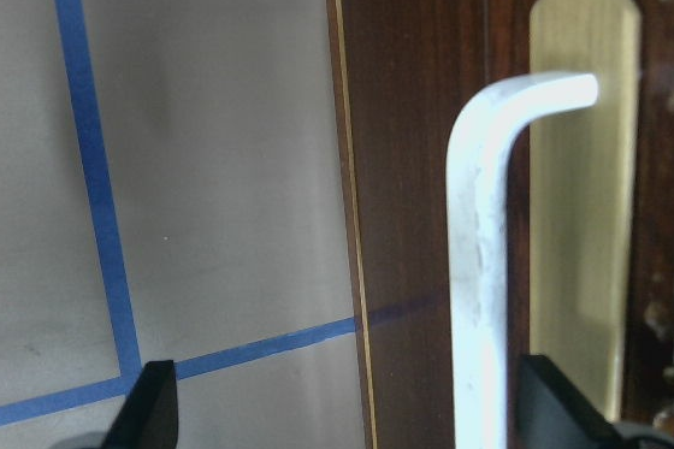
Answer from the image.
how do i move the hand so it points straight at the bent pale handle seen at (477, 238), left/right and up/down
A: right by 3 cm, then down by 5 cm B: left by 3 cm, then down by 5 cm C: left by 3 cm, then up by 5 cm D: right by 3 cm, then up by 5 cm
D
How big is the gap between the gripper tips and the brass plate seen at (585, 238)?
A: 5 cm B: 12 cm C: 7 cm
C
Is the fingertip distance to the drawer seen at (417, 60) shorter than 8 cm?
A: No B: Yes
A
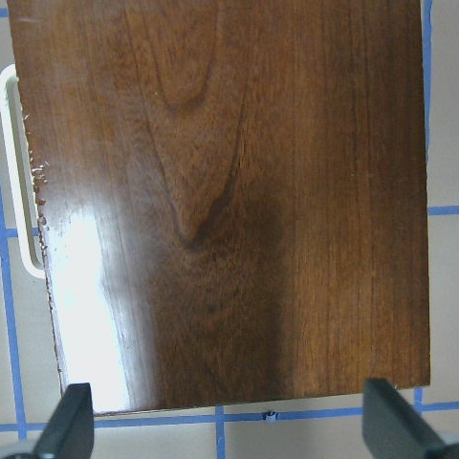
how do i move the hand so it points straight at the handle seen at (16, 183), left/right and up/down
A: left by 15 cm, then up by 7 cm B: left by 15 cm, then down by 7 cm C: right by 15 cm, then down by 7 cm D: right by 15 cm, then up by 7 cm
A
